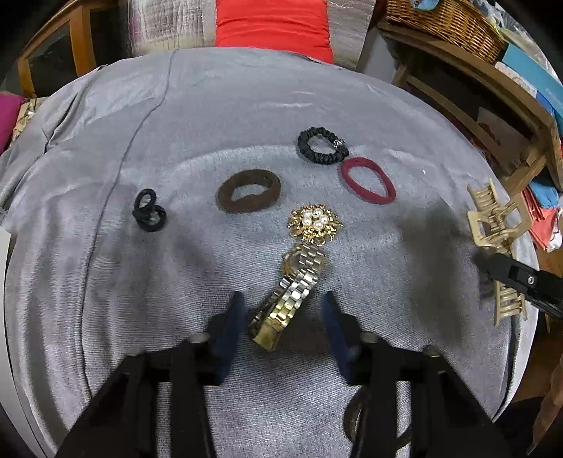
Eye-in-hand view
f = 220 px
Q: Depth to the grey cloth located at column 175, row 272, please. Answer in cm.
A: 13.2 cm
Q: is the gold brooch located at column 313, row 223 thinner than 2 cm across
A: no
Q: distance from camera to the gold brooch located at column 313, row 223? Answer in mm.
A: 149 mm
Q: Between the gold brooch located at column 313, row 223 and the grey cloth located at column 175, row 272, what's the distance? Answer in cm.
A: 10.1 cm
